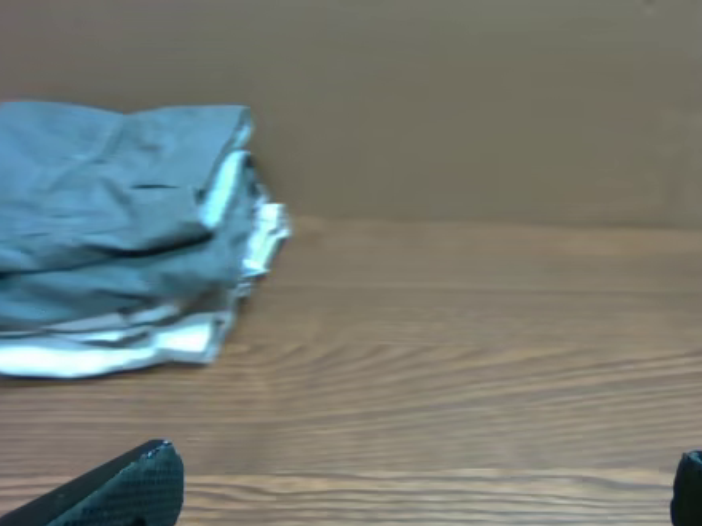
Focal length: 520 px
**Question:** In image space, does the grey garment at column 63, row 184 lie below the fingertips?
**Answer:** No

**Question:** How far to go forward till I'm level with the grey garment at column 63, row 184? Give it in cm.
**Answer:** About 29.1 cm

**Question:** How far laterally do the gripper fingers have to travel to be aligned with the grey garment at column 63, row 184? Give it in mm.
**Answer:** 263 mm to the left

